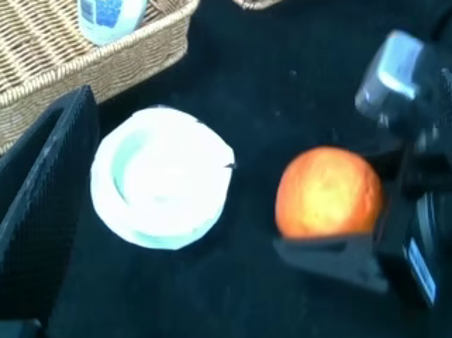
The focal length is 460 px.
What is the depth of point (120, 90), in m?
0.395
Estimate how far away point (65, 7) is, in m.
0.419
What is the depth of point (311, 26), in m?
0.484
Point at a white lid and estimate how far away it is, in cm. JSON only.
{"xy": [161, 173], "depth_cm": 34.4}
